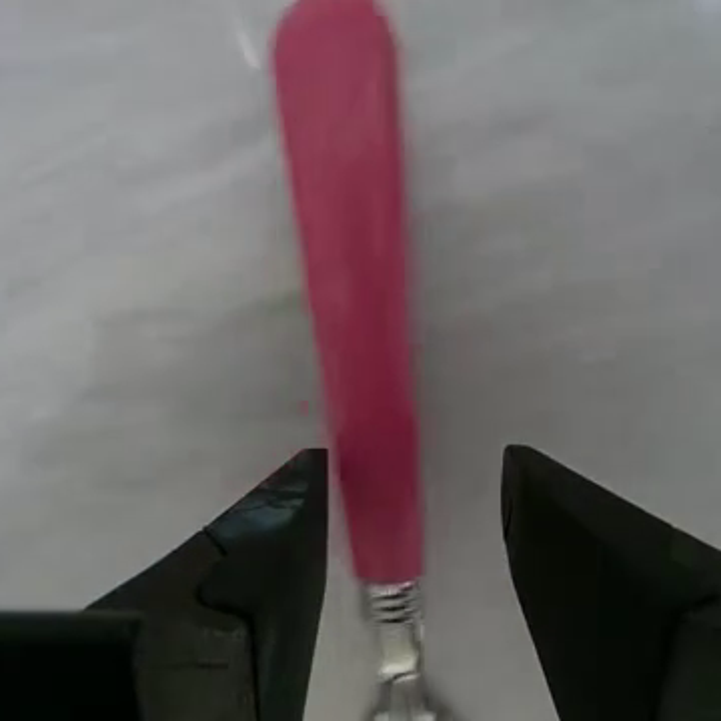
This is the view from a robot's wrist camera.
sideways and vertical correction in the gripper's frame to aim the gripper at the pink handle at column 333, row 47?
Left: 0.012 meters, up: 0.068 meters.
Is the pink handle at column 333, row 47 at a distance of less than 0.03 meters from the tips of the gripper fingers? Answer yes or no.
No.
